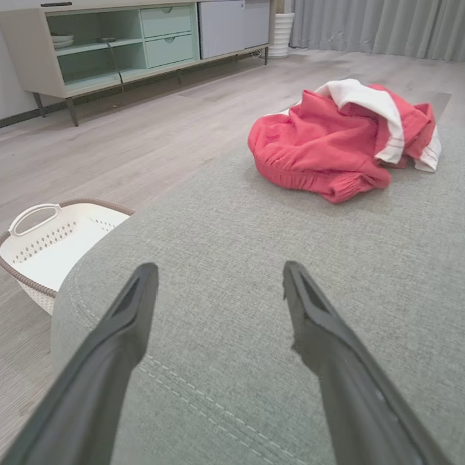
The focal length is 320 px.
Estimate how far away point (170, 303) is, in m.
0.202
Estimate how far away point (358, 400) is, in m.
0.062
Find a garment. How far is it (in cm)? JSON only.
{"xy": [323, 146], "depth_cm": 24.2}
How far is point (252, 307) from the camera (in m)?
0.190
